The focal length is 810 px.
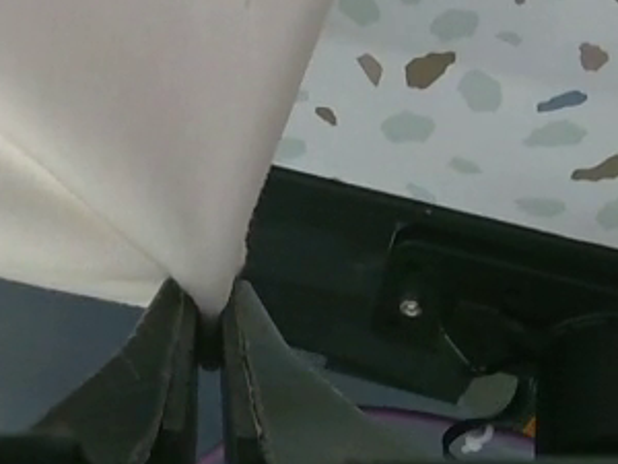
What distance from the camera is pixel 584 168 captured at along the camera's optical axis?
11.96 inches

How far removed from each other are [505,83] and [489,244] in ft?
0.256

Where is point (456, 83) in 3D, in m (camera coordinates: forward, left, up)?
(0.289, -0.051, 0.052)

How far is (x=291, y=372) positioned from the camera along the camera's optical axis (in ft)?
0.310

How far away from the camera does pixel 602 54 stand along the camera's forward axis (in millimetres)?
269

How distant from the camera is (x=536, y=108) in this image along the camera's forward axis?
29.0 centimetres

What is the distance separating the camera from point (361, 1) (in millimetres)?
272

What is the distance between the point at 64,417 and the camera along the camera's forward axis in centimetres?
8.0

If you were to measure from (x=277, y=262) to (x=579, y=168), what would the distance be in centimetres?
13.8

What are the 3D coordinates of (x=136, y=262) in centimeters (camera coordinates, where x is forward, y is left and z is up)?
(14.5, 3.1, -0.6)

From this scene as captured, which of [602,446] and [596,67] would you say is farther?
[596,67]

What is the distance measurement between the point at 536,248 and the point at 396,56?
104 millimetres

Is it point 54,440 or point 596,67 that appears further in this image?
point 596,67

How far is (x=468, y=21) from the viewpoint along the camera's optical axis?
0.886ft

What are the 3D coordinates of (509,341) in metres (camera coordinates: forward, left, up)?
(0.363, -0.085, -0.046)

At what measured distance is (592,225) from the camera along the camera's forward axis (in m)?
0.324

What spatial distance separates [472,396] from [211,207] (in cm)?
29.5

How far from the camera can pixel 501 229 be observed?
0.334 metres

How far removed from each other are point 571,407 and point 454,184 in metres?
0.091

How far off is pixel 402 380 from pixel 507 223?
4.63 inches
